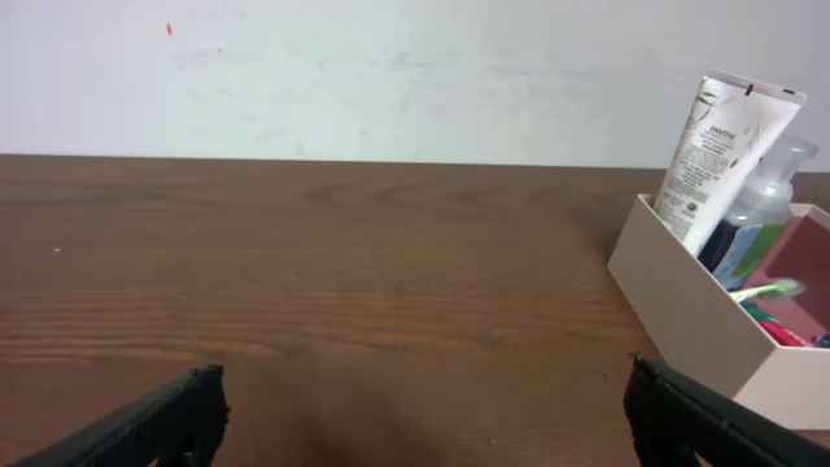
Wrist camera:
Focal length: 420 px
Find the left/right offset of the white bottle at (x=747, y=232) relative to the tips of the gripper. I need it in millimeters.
Maybe 295 mm right.
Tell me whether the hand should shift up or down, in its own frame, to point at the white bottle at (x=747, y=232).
Shift down.
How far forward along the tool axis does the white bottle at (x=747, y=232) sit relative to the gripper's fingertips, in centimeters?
About 26.5 cm, forward only.
